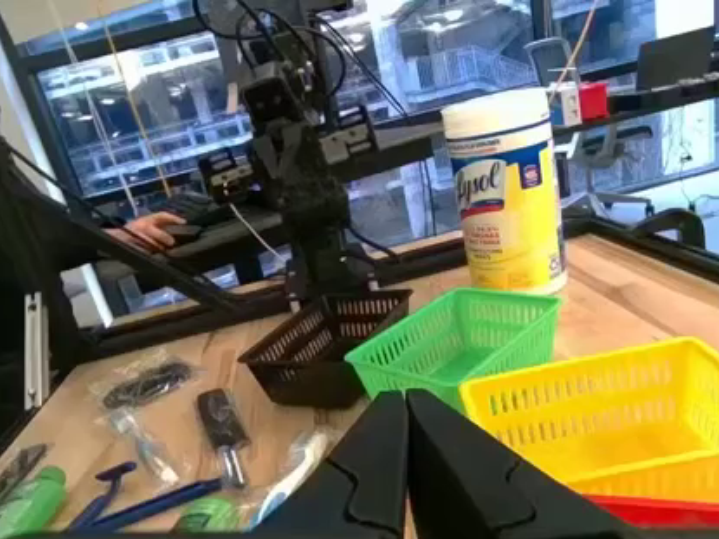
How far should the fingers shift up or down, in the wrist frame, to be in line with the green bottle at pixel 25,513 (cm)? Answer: down: 22.1cm
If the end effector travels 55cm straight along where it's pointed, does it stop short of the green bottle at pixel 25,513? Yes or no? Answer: no
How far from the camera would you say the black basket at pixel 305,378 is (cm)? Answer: 47.6cm
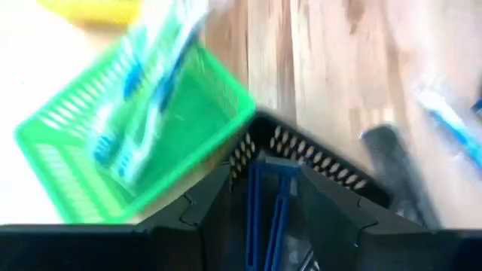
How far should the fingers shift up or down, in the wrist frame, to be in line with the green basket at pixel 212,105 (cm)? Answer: up: 0.5cm
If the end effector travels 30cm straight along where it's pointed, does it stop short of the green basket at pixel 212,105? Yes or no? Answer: no
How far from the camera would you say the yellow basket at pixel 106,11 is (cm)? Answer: 22.5cm
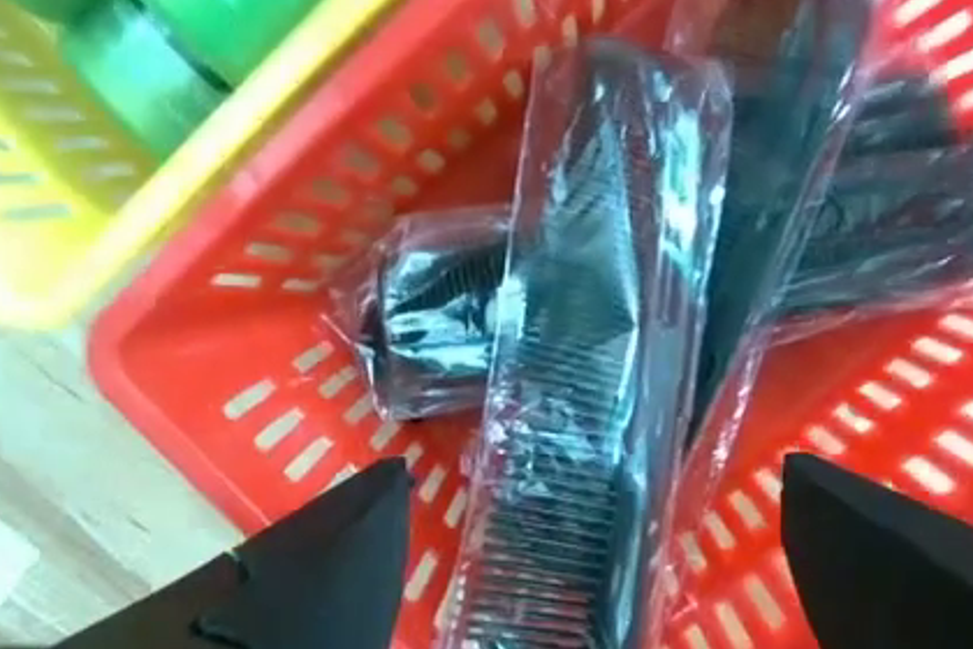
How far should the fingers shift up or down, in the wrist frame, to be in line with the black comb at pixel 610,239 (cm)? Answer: up: 3.4cm
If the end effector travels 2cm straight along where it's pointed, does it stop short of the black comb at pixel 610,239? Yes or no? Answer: no
